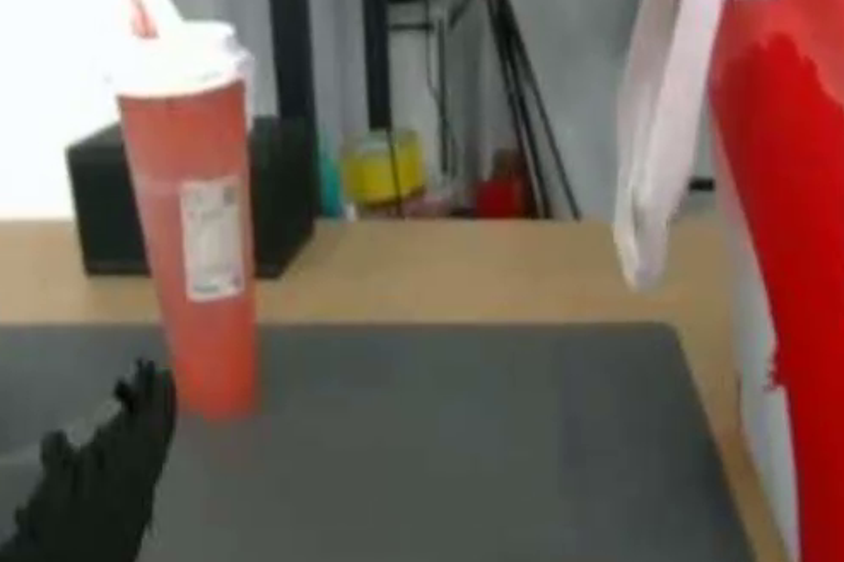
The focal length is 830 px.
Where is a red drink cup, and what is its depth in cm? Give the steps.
Location: (185, 79)
Edges: (140, 222), (250, 219)
Apparent size = √((250 - 140)² + (222 - 219)²) = 110 px
True size ≈ 6.7 cm
Distance = focal length × true size / apparent size = 830 × 6.7 / 110 = 50.6 cm
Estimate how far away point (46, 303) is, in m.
0.760
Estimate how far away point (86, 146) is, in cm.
78.0
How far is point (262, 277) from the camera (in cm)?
78.8
